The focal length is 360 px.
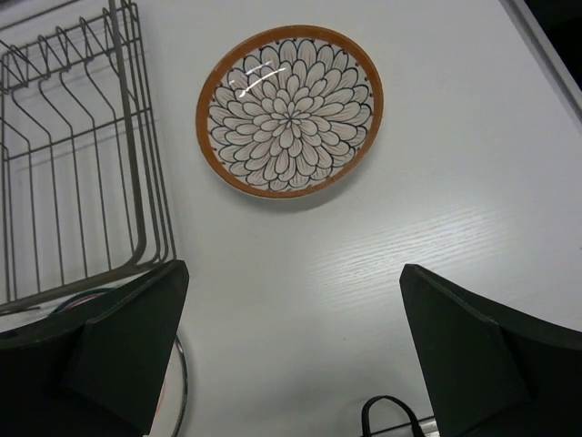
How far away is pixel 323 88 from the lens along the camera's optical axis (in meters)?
0.41

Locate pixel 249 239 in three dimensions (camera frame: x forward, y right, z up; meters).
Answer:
(0.381, -0.051, -0.018)

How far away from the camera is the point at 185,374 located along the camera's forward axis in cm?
35.5

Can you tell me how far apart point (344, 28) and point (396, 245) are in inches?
10.58

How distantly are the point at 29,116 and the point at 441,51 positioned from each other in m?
0.53

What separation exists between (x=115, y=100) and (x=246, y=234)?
0.27m

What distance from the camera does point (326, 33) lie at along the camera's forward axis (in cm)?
39.6

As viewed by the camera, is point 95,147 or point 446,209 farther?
point 95,147

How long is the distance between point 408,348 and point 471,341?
257 millimetres

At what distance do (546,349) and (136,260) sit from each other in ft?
0.97

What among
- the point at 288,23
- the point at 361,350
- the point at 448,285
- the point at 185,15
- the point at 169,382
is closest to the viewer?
the point at 448,285

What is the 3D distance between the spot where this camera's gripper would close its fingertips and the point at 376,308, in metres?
0.21

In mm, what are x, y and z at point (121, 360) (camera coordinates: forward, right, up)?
(97, -48, -38)

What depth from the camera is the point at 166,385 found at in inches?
14.09

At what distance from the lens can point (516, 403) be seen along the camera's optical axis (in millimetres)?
73

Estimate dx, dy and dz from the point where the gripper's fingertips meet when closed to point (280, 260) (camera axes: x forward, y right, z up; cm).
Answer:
(22.0, -1.5, -1.7)

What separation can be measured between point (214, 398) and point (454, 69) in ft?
1.39

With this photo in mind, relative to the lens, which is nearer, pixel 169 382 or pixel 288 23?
pixel 169 382

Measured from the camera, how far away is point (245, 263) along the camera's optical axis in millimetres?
376

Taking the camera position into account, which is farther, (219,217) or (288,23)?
(288,23)

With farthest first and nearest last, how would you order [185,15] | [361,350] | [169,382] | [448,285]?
[185,15] → [169,382] → [361,350] → [448,285]

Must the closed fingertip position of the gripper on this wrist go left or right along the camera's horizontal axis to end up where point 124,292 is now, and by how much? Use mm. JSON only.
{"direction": "left", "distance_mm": 51}

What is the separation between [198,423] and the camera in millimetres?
343

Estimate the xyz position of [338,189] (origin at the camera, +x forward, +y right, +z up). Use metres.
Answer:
(0.377, 0.043, 0.035)

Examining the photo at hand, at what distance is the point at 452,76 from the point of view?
387mm

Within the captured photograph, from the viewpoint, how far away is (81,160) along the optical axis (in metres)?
0.45

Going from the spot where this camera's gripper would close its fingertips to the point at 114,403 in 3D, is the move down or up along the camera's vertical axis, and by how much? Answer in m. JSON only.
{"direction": "down", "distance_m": 0.026}
